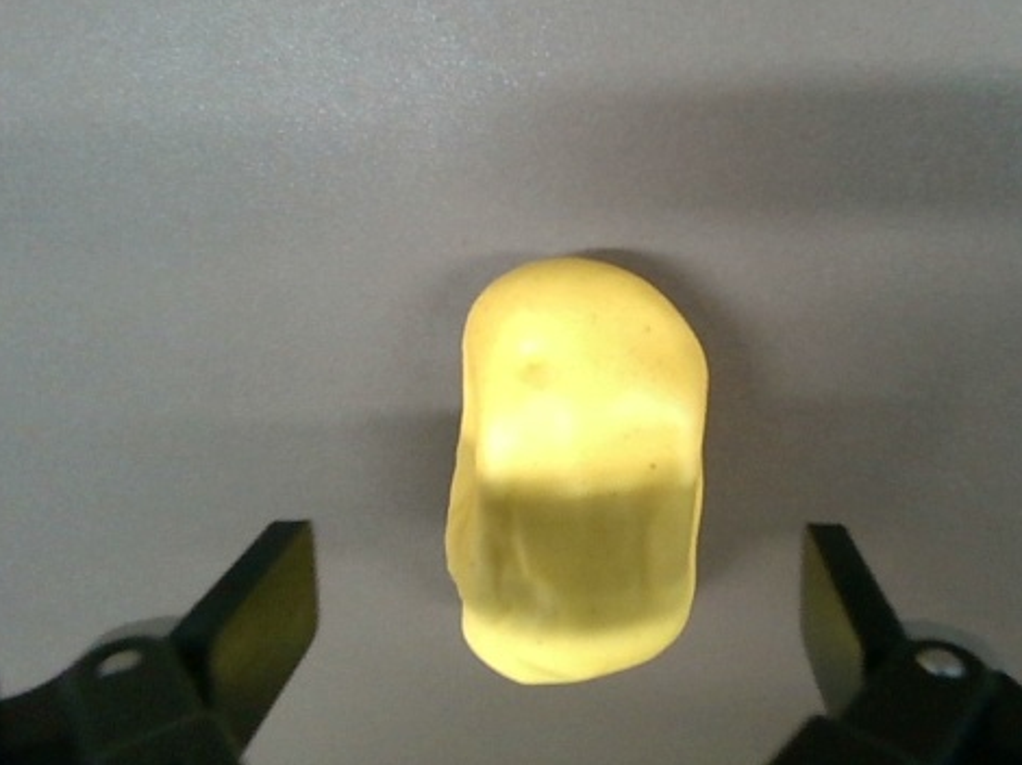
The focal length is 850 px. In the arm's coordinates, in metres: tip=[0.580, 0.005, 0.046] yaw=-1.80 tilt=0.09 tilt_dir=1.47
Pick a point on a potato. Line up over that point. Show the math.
Potato: pixel (577, 468)
Spot straight below the gripper: (561, 576)
Offset right in the image ≈ 0.004 m
Offset up in the image ≈ 0.023 m
Image right, in the arm's axes = (cos(yaw), sin(yaw)) = (cos(-1.80), sin(-1.80)) = (-0.227, -0.974)
Image up, in the arm's axes = (-sin(yaw), cos(yaw)) = (0.974, -0.227)
Move = offset right × image right + offset up × image up = 0.004 × (-0.227, -0.974) + 0.023 × (0.974, -0.227) = (0.021, -0.009) m
Goal = tip + move = (0.580, 0.005) + (0.021, -0.009) = (0.601, -0.004) m
Length of the move = √(0.021² + (-0.009)²) = 0.023 m
Lined up before moving (within 0.02 m)? 0.023 ≥ 0.02, so no
